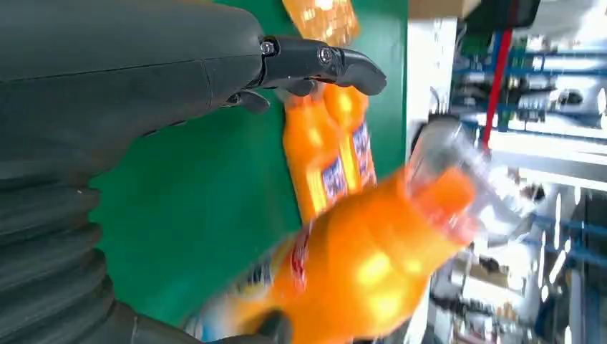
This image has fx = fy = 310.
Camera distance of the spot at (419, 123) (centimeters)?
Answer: ~93.5 cm.
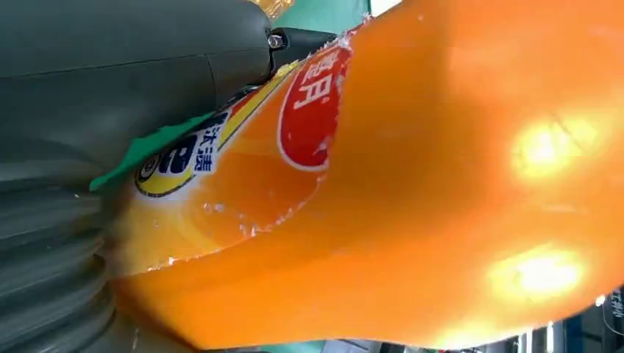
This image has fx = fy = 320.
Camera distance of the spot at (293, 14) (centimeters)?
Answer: ~47.8 cm.
